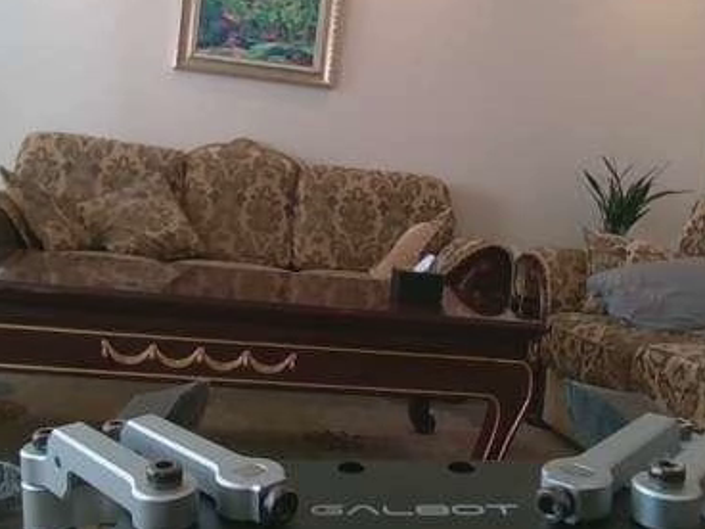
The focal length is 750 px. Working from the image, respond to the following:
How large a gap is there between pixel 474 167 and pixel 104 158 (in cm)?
187.5

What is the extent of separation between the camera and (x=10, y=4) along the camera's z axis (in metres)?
3.554

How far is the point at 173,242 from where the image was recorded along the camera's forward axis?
325.6 centimetres

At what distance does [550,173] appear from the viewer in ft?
13.315

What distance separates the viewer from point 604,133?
4.089 meters

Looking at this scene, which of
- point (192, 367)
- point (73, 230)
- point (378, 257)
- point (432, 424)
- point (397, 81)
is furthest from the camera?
point (397, 81)

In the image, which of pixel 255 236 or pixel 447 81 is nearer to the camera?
pixel 255 236

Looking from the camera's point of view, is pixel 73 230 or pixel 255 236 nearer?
pixel 73 230

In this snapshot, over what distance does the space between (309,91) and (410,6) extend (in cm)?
69.8

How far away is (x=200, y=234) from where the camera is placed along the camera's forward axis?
3452mm

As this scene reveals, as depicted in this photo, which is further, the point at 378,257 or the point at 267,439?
the point at 378,257

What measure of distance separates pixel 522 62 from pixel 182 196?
1931 millimetres

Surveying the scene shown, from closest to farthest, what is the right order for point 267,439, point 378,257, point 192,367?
point 192,367 → point 267,439 → point 378,257

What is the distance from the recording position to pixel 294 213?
3.567 metres

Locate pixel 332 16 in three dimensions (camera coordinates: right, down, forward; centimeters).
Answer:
(-10.3, -127.5, 378.4)

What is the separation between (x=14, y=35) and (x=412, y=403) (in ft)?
8.597

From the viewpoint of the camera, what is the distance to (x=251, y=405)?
2752 millimetres

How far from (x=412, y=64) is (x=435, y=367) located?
2399 mm

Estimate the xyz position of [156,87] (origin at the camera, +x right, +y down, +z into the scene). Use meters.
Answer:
(-0.981, -0.889, 3.703)

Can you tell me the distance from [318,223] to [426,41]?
117.3 cm

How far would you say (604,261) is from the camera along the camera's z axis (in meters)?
2.727

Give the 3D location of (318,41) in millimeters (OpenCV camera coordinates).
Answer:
(-172, -1148, 3795)

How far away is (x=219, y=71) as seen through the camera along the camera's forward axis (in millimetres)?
3740
